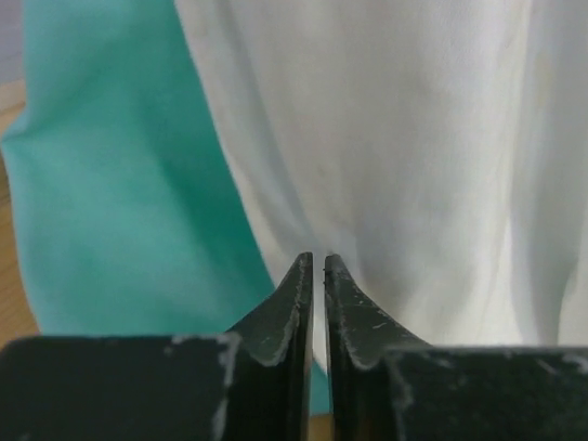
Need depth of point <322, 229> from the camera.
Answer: Point <322, 229> sits about 15.6 cm away.
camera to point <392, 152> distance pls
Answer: About 13.3 cm.
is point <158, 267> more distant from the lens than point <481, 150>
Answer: Yes
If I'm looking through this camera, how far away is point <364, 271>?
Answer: I'd estimate 15.2 cm.
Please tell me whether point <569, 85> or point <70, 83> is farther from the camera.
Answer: Point <70, 83> is deeper.
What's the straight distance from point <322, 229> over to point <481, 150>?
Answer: Looks like 6.1 cm.
